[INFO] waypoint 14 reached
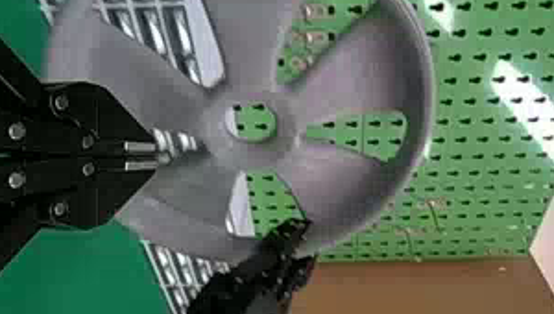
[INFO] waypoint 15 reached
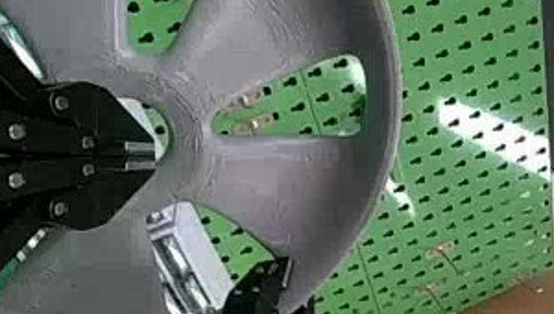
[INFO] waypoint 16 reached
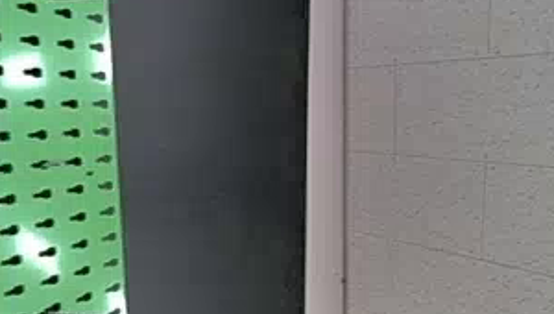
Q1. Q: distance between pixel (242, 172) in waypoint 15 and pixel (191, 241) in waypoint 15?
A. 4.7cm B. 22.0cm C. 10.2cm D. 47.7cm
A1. D

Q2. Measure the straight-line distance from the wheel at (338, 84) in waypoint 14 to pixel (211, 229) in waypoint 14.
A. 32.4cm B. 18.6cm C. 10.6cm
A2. B

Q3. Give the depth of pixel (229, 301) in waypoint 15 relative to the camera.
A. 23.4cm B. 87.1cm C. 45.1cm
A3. A

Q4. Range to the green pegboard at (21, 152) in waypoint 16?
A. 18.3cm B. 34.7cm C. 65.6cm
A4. C

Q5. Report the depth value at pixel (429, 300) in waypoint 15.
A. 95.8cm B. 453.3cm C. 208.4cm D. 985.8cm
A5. A

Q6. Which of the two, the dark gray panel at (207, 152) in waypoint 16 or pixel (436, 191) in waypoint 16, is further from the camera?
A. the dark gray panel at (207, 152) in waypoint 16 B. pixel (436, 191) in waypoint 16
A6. B

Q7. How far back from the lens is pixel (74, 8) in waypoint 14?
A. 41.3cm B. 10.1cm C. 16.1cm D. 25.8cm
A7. D

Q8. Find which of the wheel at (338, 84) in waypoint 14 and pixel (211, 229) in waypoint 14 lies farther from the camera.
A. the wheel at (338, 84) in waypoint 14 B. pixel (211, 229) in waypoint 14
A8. B

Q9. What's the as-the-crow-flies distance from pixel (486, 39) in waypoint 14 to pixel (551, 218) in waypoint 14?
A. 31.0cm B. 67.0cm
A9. B

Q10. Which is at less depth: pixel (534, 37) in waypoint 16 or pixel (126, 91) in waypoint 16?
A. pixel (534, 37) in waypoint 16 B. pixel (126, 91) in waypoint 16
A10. B

